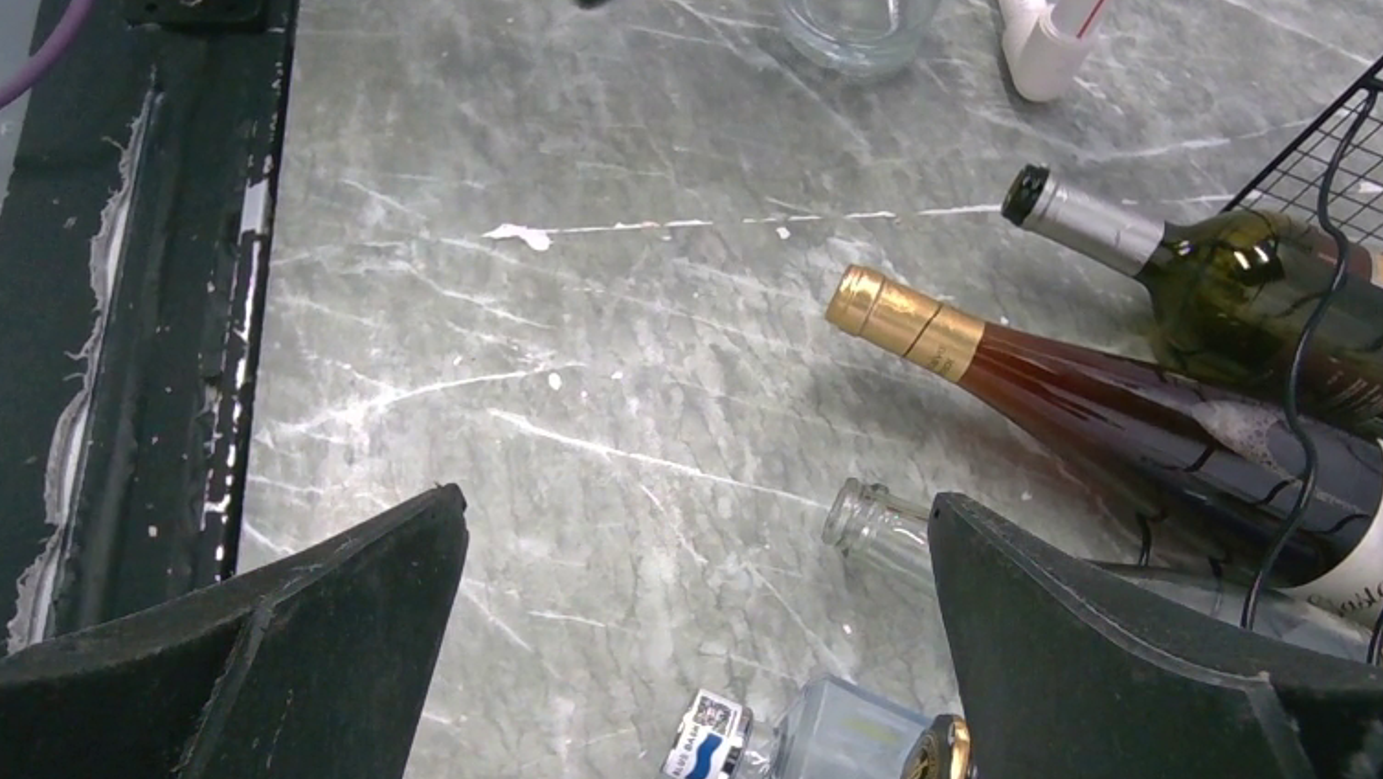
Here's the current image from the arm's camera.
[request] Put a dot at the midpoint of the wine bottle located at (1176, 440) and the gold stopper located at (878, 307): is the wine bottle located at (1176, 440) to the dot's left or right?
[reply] Right
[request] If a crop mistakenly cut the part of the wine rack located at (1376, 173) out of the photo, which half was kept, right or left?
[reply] Left
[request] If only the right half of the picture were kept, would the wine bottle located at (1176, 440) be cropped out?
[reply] No
